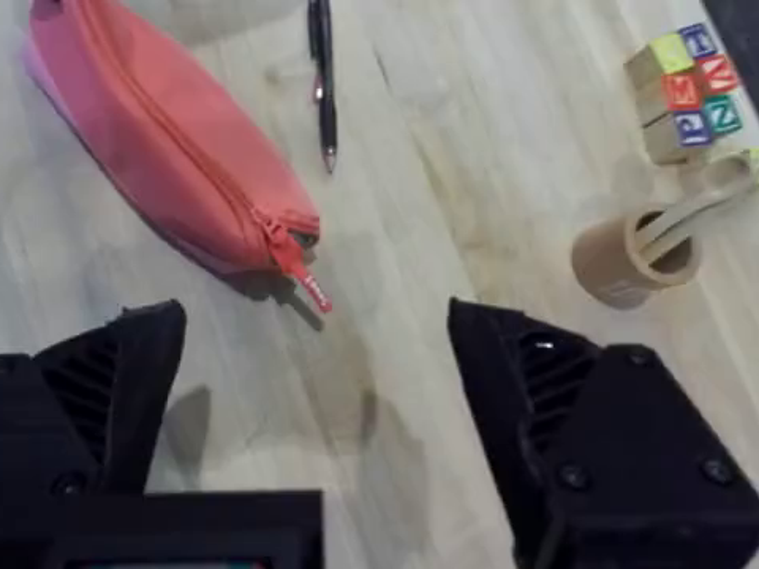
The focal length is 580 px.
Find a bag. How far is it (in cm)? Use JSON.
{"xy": [192, 163], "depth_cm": 31.2}
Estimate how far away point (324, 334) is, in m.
0.383
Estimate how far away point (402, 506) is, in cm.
36.9
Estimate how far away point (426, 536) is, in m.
0.368
